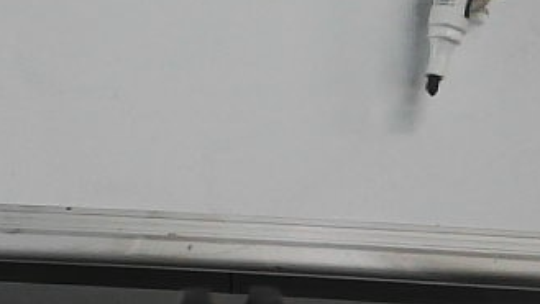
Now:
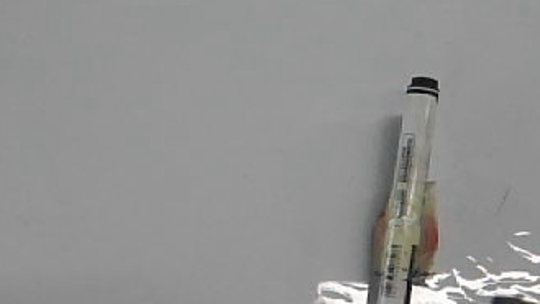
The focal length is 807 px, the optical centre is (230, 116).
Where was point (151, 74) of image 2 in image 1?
out of view
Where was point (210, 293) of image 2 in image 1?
[229, 3]
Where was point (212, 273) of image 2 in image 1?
out of view
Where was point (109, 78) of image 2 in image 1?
out of view
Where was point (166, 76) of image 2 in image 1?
out of view
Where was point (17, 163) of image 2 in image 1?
out of view
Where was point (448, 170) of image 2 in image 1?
out of view
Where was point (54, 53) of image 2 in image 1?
out of view
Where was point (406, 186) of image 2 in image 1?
out of view
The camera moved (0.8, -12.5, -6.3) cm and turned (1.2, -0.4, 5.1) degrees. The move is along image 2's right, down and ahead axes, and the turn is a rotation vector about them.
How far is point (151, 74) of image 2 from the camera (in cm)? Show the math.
Match in image 1: out of view, so can't triangulate
Depth ≈ 41.8 cm
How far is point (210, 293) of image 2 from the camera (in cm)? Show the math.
Match in image 1: (229, 3)
Lens distortion: small
With the camera's turn undone = (229, 3) rotated by (-1.2, 0.4, -5.1) degrees = (225, 20)
Parallax in y = 20 − 293 = -273 px
Pixels from centre = 20 − 116 = -96 px
Depth = (focal length × move down − pixels from centre × move ahead) ÷ parallax = (807 × (-12.5) − (-96) × (-6.3)) ÷ (-273) = (-10087.5 − 604.8) ÷ (-273) = -10692.3 ÷ (-273) = 39.2 cm
